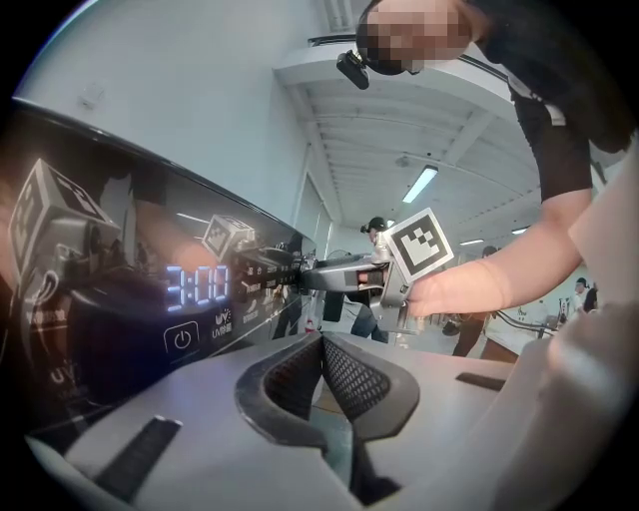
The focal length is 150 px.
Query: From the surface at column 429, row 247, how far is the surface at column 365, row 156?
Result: approximately 293.5cm
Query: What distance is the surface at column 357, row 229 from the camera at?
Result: approximately 475.9cm
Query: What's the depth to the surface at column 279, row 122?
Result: approximately 108.8cm
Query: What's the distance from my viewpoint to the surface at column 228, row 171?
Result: approximately 79.7cm
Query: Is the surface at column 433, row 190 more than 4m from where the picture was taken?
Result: no
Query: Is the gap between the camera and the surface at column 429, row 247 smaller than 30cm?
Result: yes
